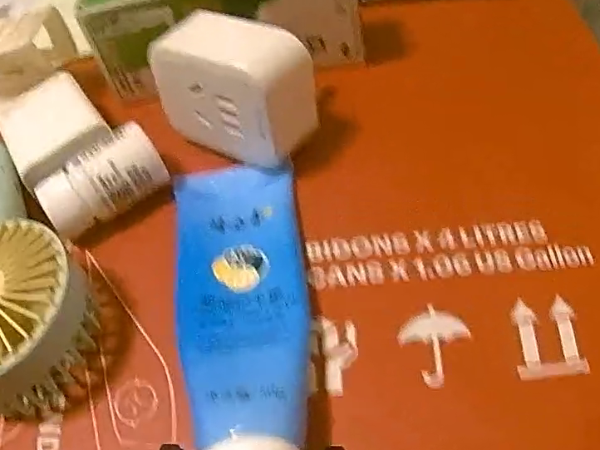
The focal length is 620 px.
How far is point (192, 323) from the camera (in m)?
0.194
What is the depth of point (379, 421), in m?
0.183
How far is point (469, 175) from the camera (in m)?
0.218
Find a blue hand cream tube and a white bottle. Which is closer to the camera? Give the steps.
Blue hand cream tube: at (241, 304), depth ≈ 19.5 cm
White bottle: at (120, 170), depth ≈ 22.3 cm
Comparison: 19.5 < 22.3
Closer: blue hand cream tube
